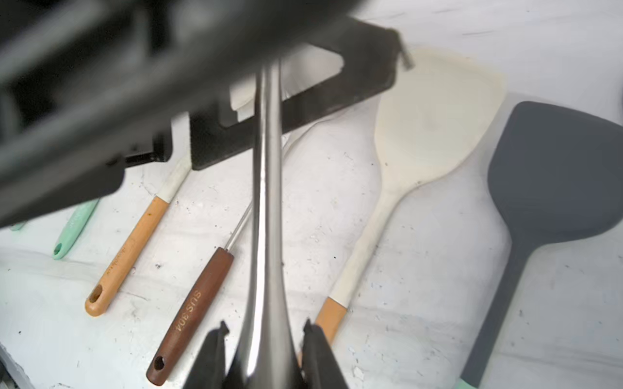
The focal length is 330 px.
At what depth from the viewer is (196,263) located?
317 mm

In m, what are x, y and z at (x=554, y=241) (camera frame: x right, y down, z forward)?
(0.182, 0.032, 0.287)

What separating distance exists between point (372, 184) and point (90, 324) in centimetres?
31.0

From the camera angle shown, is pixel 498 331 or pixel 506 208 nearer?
pixel 498 331

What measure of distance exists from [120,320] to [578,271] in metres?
0.39

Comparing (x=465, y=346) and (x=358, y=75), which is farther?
(x=465, y=346)

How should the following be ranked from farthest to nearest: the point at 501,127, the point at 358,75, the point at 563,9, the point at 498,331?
the point at 563,9, the point at 501,127, the point at 498,331, the point at 358,75

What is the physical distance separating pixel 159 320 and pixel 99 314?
6.3 centimetres

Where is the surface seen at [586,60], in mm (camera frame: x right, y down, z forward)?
(252, -119, 336)

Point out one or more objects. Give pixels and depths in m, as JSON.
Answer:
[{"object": "polished handle", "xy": [267, 198], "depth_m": 0.083}]

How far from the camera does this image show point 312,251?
311 mm

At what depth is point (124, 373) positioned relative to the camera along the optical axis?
0.29 metres

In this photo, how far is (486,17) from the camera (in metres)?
0.36

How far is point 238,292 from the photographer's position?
1.005 ft

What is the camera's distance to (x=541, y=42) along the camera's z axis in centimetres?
34.6

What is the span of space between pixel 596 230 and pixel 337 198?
190mm

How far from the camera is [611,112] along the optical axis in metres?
0.32

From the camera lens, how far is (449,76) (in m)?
0.30
